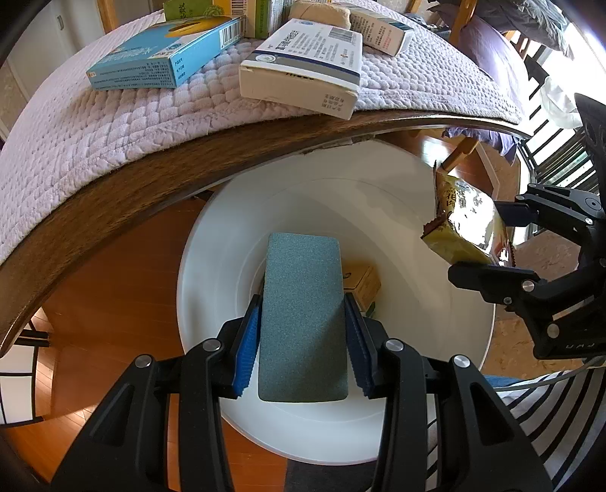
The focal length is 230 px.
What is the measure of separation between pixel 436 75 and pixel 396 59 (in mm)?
53

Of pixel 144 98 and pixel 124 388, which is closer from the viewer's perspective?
pixel 124 388

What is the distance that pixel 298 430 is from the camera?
0.133 m

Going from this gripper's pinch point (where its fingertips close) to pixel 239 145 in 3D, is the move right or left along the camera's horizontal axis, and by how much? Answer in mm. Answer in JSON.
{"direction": "left", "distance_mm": 36}

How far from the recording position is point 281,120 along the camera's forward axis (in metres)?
0.136

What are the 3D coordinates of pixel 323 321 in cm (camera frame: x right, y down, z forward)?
(1.1, 3.6, 10.6)

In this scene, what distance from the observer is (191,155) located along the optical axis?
0.122 metres

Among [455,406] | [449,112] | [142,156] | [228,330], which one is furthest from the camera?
[449,112]

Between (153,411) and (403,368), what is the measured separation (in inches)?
3.12

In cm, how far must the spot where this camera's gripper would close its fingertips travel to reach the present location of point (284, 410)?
8.8

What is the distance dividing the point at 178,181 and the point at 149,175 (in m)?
0.022

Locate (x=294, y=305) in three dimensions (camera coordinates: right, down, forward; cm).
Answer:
(-0.2, 2.8, 10.9)

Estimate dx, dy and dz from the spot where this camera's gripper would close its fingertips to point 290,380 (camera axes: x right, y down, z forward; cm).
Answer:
(-0.4, 2.5, -3.9)

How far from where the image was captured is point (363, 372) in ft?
0.232

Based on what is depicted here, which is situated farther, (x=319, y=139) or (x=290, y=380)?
(x=319, y=139)

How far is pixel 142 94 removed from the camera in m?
0.129

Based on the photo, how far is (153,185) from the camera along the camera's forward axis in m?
0.115

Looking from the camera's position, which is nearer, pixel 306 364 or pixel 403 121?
pixel 306 364

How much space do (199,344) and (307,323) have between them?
5.1 centimetres

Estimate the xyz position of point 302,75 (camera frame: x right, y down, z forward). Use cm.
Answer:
(0.1, -9.5, 10.7)

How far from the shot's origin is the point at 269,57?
11.0cm

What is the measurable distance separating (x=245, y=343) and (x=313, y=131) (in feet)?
0.411

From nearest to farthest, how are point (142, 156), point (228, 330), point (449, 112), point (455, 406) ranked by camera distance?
point (455, 406), point (228, 330), point (142, 156), point (449, 112)

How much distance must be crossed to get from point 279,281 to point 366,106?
0.134 m

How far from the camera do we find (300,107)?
5.02 inches

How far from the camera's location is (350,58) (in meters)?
0.125

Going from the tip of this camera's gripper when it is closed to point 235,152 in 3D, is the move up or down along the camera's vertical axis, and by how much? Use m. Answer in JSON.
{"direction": "up", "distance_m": 0.089}
